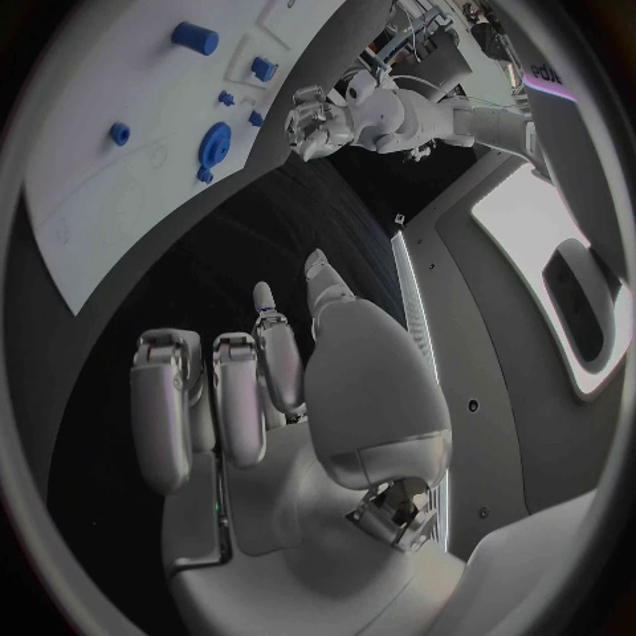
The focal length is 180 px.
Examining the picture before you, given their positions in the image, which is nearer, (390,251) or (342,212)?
(342,212)

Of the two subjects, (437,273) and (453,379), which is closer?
(453,379)

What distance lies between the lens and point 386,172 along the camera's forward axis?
98.66 inches

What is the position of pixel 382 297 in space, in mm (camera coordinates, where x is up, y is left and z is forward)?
(156, -626, 1540)

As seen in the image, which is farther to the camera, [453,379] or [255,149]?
[453,379]

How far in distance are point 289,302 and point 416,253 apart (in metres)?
2.344

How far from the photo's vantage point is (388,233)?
3080 millimetres

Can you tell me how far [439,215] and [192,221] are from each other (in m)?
3.199

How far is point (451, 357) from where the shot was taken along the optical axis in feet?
3.881

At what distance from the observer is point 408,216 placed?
9.389ft

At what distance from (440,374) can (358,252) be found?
1107 millimetres

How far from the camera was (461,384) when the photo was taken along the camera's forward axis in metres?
0.999

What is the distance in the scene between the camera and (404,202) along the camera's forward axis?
8.962 feet

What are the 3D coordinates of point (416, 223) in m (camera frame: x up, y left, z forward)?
(1.370, -1.851, 2.702)

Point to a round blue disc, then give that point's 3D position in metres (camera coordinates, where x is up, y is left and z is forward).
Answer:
[211,142], at (0.192, 0.138, 0.173)

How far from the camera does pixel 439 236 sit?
2022mm

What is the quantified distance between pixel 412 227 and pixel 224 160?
10.936ft

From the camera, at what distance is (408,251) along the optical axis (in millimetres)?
2496
